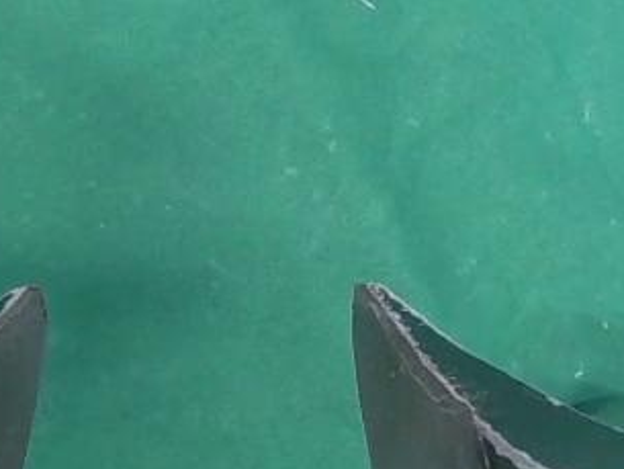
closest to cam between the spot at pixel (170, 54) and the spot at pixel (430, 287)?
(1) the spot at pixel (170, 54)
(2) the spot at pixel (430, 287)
1

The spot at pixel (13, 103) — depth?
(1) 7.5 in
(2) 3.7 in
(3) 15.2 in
1

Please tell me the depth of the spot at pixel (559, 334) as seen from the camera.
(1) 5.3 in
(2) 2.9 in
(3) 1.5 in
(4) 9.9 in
4

